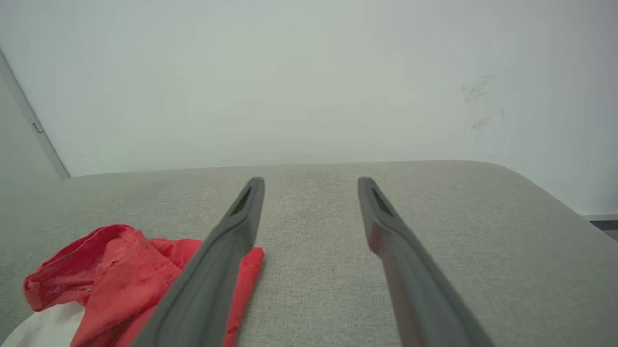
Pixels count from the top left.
From where this photo was taken, how far away is the garment at (120, 275)? A rough figure will do. Answer in a sentence. -> Measured from the camera, the garment at (120, 275) is 208mm away.
Does the camera see the surface at (186, 229) at a greater distance than the surface at (250, 264)? Yes or no? -> Yes
what is the distance from camera to the surface at (563, 44) minus the distance to the surface at (171, 258)
A rough figure will do. Answer in a sentence. -> The extra depth of the surface at (563, 44) over the surface at (171, 258) is 249mm.
In this photo, does the surface at (340, 328) lie less than 100mm from the point the shot was taken from? Yes or no? -> No
